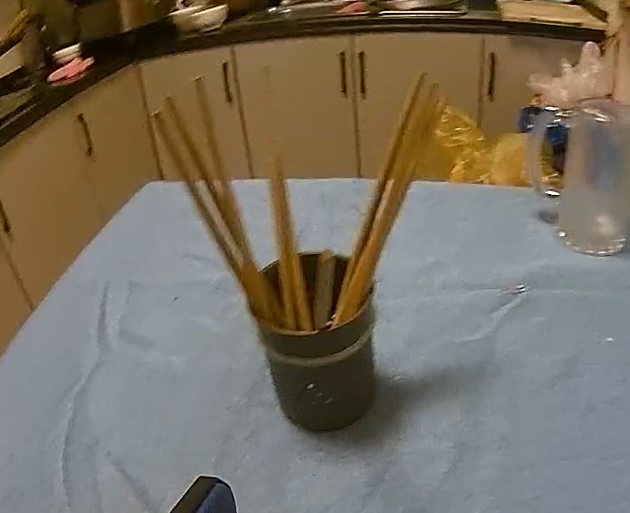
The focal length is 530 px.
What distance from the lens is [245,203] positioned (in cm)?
64.8

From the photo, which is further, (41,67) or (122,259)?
(41,67)

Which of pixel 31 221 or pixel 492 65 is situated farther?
pixel 492 65

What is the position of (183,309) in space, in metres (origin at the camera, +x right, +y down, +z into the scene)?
(-0.128, 0.046, 0.494)

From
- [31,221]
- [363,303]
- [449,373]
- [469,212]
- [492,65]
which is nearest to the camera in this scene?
[363,303]

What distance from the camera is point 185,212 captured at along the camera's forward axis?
2.148ft

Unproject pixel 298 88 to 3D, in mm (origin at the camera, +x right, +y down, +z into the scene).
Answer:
(-69, -502, 1529)

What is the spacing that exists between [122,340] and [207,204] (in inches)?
9.15

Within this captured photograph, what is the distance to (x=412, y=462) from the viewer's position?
0.322 m

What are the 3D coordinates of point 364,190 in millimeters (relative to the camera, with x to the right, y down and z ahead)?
(59, -81, 638)

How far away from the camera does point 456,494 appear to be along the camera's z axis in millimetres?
296

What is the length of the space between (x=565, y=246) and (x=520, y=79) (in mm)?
1015

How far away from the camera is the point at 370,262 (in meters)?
0.313

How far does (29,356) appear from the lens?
0.471 metres

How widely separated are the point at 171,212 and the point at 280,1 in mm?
1502

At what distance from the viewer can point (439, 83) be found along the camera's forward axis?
141.3 centimetres

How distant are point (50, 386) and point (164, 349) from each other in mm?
120

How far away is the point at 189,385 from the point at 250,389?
5.5cm

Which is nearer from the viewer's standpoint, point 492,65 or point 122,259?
point 122,259

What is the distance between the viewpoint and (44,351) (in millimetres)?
475

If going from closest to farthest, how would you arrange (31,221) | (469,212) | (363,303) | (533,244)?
1. (363,303)
2. (533,244)
3. (469,212)
4. (31,221)

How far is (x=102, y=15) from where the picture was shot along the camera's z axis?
1.493 meters

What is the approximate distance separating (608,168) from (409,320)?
0.240 m
